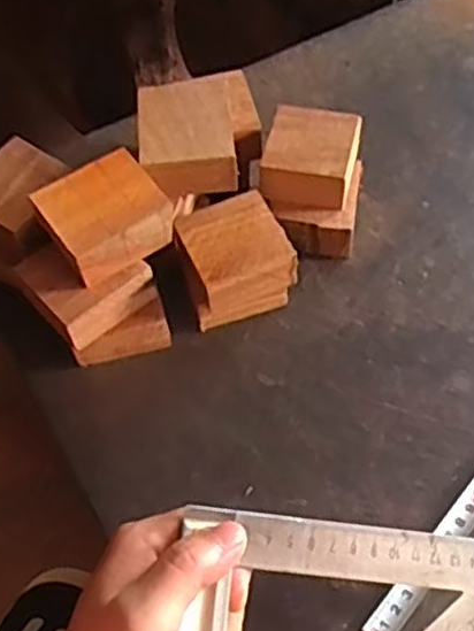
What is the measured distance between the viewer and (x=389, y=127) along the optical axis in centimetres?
57.5

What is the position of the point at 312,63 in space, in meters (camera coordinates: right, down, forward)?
(0.058, -0.189, 0.614)

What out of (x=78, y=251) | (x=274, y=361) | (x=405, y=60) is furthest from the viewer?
(x=405, y=60)

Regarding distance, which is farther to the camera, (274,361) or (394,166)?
(394,166)

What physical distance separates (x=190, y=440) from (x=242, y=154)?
0.614 ft

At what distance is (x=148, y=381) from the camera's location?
0.459 m

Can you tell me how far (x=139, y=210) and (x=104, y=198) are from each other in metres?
0.022

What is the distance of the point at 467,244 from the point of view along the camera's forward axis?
512mm

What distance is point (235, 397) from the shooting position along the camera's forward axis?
452 mm

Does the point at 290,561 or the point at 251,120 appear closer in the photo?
the point at 290,561

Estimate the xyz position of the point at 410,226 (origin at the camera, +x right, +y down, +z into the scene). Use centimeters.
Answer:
(11.5, -5.7, 52.2)

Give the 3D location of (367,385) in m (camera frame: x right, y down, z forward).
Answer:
(0.078, 0.042, 0.457)

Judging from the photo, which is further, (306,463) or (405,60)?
(405,60)

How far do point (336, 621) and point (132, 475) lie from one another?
0.136m

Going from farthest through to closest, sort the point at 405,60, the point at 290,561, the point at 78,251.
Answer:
the point at 405,60 → the point at 78,251 → the point at 290,561

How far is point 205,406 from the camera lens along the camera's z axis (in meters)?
0.448

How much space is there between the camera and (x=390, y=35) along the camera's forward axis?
2.071 feet

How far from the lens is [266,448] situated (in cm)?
43.6

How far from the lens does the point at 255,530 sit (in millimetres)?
346

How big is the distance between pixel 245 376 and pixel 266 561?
141 mm

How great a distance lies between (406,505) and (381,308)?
0.430ft

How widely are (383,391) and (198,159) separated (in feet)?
0.562

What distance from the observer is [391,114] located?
23.01 inches
